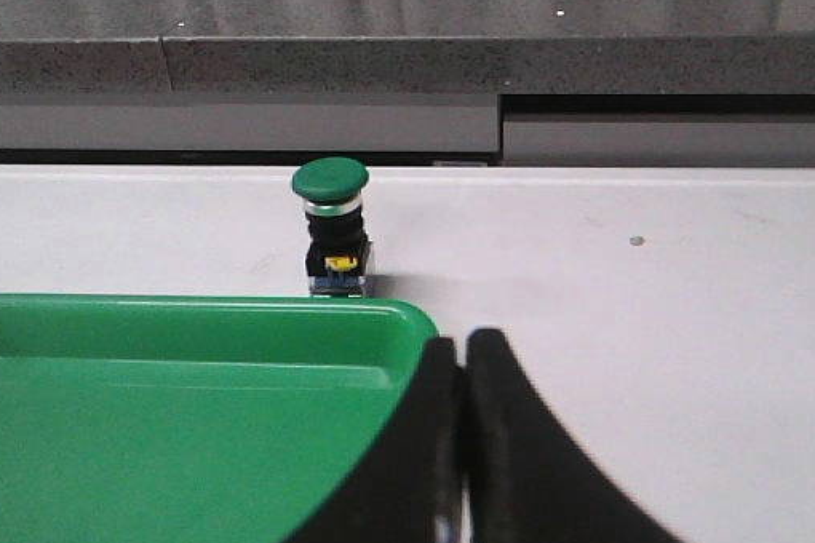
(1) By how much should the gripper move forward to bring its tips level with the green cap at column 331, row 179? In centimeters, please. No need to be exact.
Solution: 27 centimetres
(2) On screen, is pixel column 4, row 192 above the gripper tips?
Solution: yes
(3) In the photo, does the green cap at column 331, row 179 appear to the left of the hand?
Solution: yes
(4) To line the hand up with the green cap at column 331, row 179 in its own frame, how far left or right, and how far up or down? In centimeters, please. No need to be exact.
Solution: left: 7 centimetres, down: 7 centimetres
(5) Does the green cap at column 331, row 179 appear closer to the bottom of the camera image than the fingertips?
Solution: no
